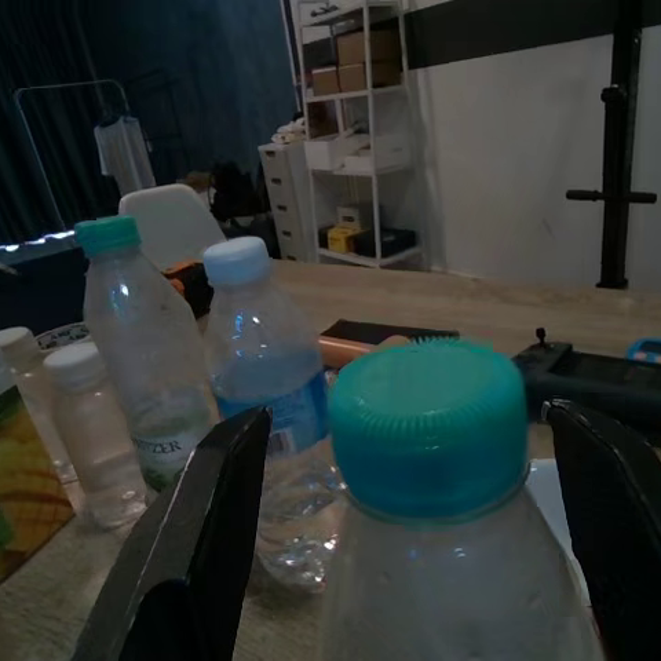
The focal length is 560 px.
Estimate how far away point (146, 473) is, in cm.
31.7
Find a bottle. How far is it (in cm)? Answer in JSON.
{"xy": [265, 357], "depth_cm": 25.6}
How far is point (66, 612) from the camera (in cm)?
31.8
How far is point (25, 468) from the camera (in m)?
0.352
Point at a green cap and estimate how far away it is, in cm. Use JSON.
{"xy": [430, 426], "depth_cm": 8.7}
